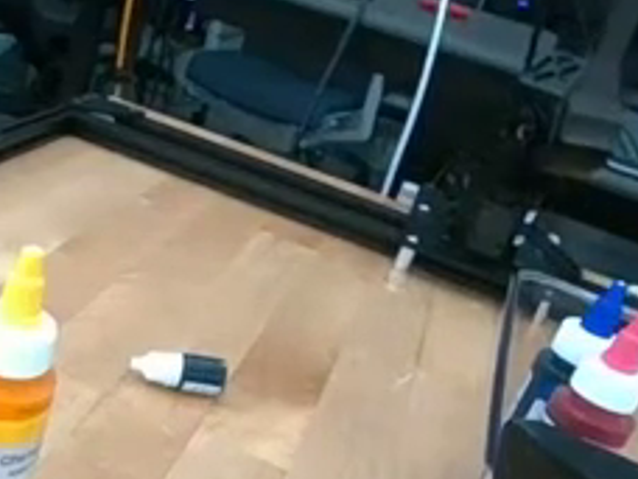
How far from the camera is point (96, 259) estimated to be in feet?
1.918

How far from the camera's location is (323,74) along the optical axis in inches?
43.91

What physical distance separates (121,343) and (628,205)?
72.9cm

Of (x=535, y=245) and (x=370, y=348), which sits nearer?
(x=370, y=348)

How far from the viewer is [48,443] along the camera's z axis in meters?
0.389

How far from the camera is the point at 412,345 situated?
25.09 inches

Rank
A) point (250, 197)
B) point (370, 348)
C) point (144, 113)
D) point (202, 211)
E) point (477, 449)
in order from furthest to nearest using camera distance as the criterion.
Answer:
point (144, 113)
point (250, 197)
point (202, 211)
point (370, 348)
point (477, 449)

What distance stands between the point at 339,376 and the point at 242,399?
0.282 feet

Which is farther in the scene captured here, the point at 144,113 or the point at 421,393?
the point at 144,113

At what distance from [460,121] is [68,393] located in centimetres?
72.1

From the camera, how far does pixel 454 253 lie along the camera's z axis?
0.771 meters

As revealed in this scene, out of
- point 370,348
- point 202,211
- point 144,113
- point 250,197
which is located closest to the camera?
point 370,348

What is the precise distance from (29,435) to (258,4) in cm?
87.8

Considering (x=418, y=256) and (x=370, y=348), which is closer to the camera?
(x=370, y=348)

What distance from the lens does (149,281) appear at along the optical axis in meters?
0.582

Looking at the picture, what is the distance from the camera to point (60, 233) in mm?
597

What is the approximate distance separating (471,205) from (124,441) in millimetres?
430

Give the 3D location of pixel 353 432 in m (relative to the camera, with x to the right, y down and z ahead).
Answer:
(0.017, 0.105, 0.500)

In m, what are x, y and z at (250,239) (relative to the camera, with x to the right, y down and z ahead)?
(-0.056, 0.000, 0.719)

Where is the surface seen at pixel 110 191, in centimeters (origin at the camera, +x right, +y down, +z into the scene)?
(-16.4, -3.8, 70.3)

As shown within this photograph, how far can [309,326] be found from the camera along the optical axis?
1.992 ft

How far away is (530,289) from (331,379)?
0.794ft

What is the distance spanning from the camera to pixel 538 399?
0.470 metres
